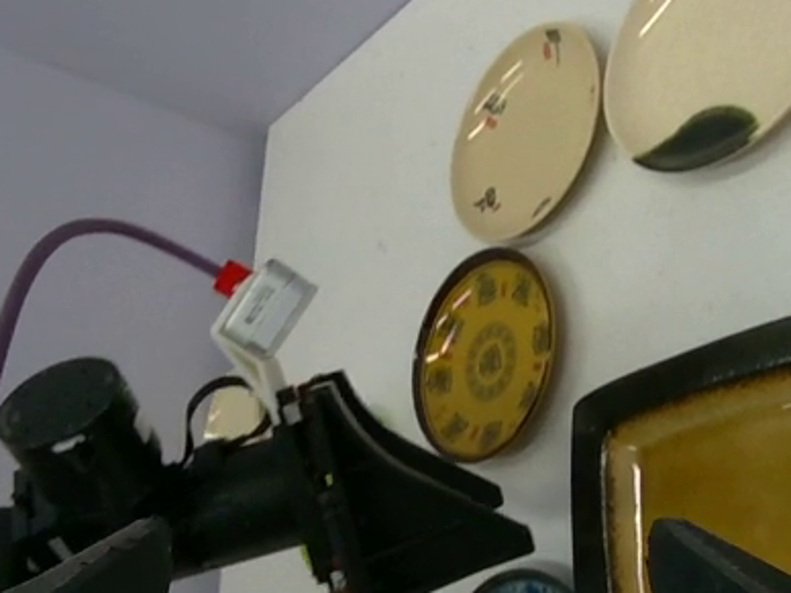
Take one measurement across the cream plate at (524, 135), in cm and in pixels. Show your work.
True size ~ 15.0 cm
Edges: (490, 240), (562, 24)
Size in the image = sqrt((562 - 490)**2 + (240 - 24)**2) = 228 px
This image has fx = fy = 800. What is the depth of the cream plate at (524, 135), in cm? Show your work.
Distance = focal length * true size / size in the image = 800 * 15.0 / 228 = 52.6 cm
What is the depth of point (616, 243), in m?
0.478
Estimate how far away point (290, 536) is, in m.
0.367
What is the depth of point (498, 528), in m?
0.356
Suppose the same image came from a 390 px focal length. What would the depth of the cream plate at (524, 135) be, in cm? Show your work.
Distance = focal length * true size / size in the image = 390 * 15.0 / 228 = 25.7 cm
